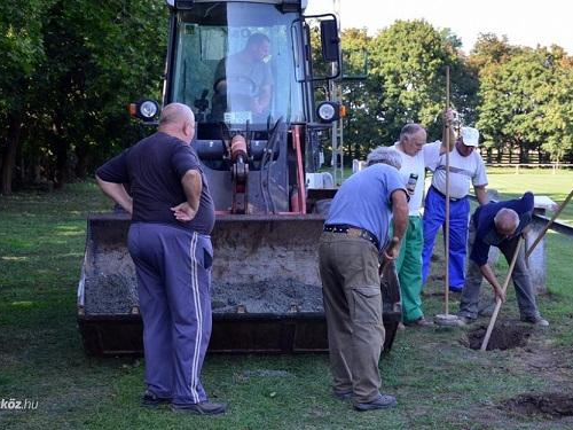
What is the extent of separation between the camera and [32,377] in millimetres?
7283

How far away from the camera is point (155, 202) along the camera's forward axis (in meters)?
6.47

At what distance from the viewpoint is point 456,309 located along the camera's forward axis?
10.5m

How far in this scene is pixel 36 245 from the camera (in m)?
16.8

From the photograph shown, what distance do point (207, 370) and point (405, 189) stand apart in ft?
6.95

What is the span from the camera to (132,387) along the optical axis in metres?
7.00

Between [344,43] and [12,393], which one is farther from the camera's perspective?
[344,43]

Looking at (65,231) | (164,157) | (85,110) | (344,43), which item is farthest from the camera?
(344,43)

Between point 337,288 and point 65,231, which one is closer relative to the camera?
point 337,288

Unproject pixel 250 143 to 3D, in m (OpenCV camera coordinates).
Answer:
(-0.35, -0.69, 9.56)

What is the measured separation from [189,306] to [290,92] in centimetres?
393

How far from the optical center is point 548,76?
7925cm

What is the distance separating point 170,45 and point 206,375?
4086 millimetres

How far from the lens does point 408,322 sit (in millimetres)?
9530

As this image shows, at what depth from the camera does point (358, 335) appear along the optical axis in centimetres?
662

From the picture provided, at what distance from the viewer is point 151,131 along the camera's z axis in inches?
1222

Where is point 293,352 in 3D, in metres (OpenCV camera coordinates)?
(0.06, 1.09, 7.82)

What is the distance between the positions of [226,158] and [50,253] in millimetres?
7045

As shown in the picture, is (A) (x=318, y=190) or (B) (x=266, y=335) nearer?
(B) (x=266, y=335)

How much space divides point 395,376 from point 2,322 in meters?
4.08

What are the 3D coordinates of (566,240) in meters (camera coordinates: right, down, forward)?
(5.37, 0.48, 19.11)

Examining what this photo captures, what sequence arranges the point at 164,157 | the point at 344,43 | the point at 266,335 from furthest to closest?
the point at 344,43 > the point at 266,335 > the point at 164,157

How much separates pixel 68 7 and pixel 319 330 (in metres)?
8.58
